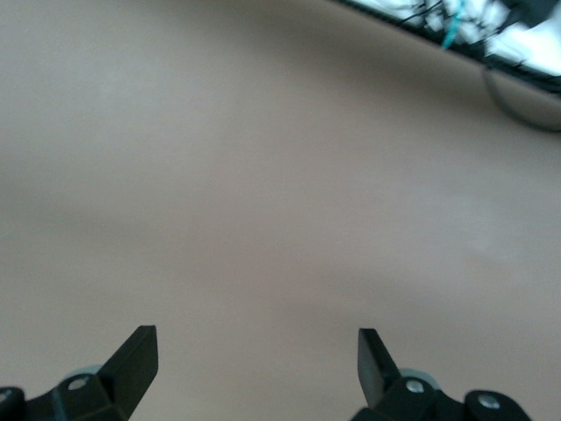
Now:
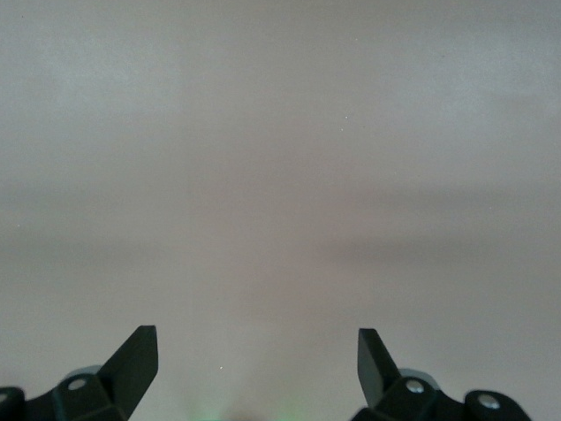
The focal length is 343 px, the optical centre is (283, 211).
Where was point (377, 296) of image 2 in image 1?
[325, 406]
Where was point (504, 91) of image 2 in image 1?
[480, 254]
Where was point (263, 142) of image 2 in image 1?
[266, 233]
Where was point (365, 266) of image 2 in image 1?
[322, 373]
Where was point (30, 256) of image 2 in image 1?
[3, 267]
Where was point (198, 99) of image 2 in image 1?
[221, 178]
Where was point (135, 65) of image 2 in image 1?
[177, 132]
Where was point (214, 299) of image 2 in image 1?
[169, 363]
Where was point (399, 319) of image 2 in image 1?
out of view
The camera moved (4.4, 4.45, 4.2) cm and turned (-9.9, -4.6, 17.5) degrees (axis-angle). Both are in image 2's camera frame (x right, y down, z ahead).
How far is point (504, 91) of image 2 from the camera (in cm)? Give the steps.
In image 1: (480, 254)
Lens distortion: small
With the camera's turn undone = (480, 254) rotated by (9.9, 4.6, -17.5) degrees = (515, 127)
Parallax in y = 127 - 91 = 36 px
Pixels from centre = 127 - 211 = -84 px
Depth = (focal length × move down - pixels from centre × move ahead) / parallax = (343 × 4.45 - (-84) × 4.2) / 36 = (1526.35 - (-352.8)) / 36 = 1879.15 / 36 = 52.2 cm
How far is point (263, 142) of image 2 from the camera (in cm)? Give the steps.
In image 1: (266, 233)
Lens distortion: small
With the camera's turn undone = (266, 233) rotated by (9.9, 4.6, -17.5) degrees = (292, 174)
Parallax in y = 174 - 142 = 32 px
Pixels from centre = 174 - 211 = -37 px
Depth = (focal length × move down - pixels from centre × move ahead) / parallax = (343 × 4.45 - (-37) × 4.2) / 32 = (1526.35 - (-155.4)) / 32 = 1681.75 / 32 = 52.6 cm
